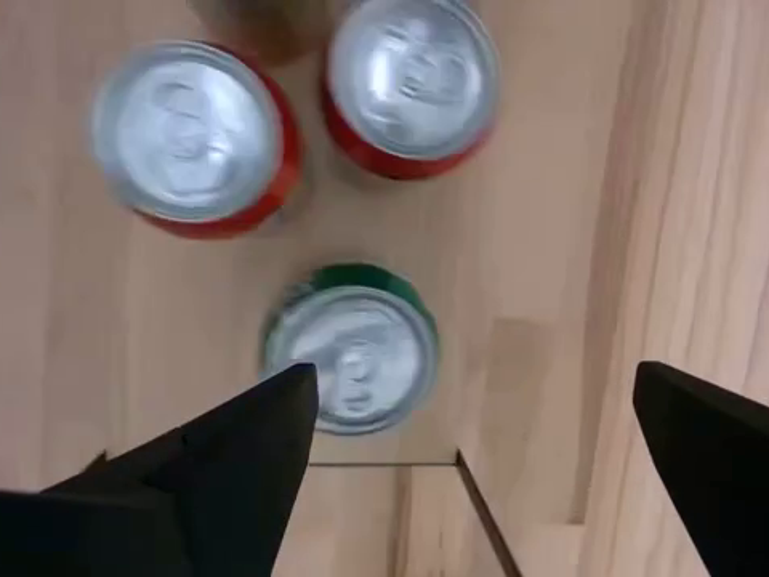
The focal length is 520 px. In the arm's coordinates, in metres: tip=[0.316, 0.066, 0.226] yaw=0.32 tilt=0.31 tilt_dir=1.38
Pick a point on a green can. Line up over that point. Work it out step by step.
Green can: pixel (351, 356)
Spot straight below the gripper: (433, 327)
Error right in the picture ≈ -0.027 m
Error up in the picture ≈ -0.009 m
Picture right, in the arm's axes = (cos(yaw), sin(yaw)) = (cos(0.32), sin(0.32)) = (0.949, 0.315)
Picture up, in the arm's axes = (-sin(yaw), cos(yaw)) = (-0.315, 0.949)
Move = error right × picture right + error up × picture up = -0.027 × (0.949, 0.315) + (-0.009) × (-0.315, 0.949) = (-0.023, -0.017) m
Goal = tip + move = (0.316, 0.066) + (-0.023, -0.017) = (0.293, 0.049) m
Length of the move = √((-0.023)² + (-0.017)²) = 0.029 m
Lined up to begin with (within 0.02 m)? 0.029 ≥ 0.02, so no
